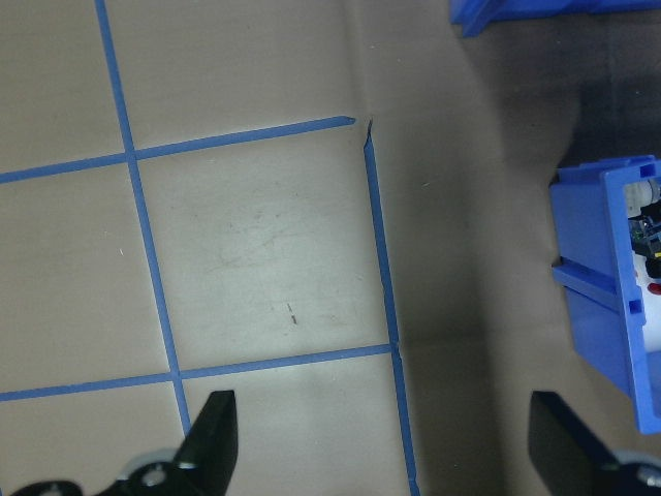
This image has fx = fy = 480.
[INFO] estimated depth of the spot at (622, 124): 0.461m
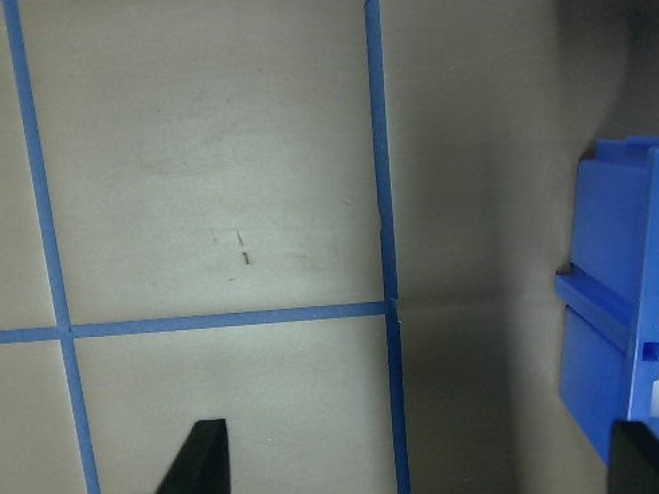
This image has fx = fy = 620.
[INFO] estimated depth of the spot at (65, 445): 0.487m
